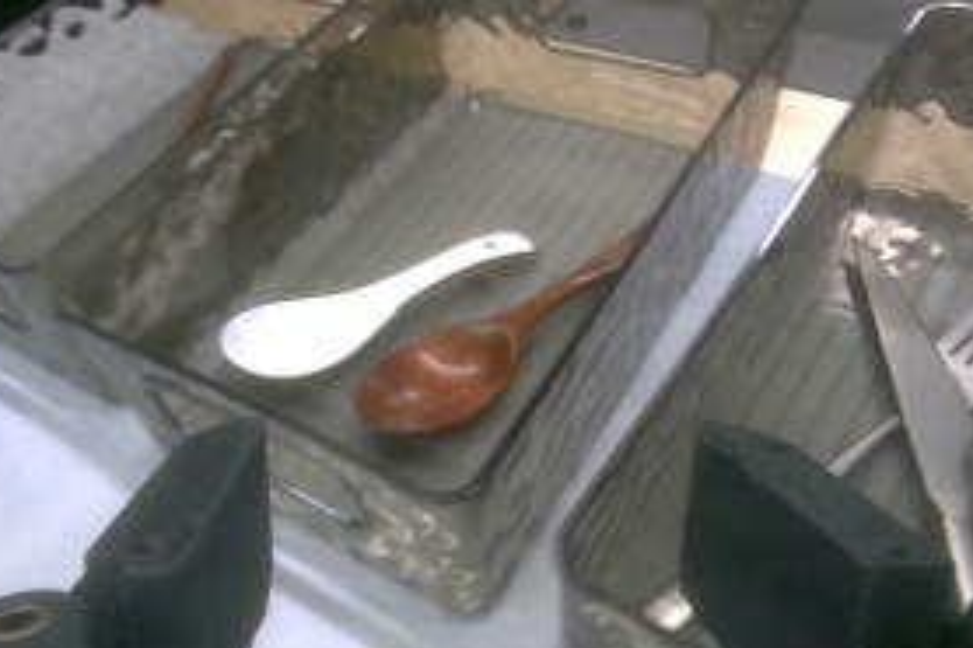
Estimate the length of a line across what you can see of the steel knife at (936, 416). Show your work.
Real span: about 2.4 cm
Edge pixels: (904, 426), (971, 406)
Apparent span = sqrt((971 - 904)^2 + (426 - 406)^2) = 70 px
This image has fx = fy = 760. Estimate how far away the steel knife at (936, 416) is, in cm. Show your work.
Depth = focal length * real span / apparent span = 760 * 2.4 / 70 = 26.1 cm
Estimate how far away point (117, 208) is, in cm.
26.4
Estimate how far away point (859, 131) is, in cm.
25.4
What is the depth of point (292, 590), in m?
0.253
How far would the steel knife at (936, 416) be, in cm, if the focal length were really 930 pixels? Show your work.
Depth = focal length * real span / apparent span = 930 * 2.4 / 70 = 31.9 cm
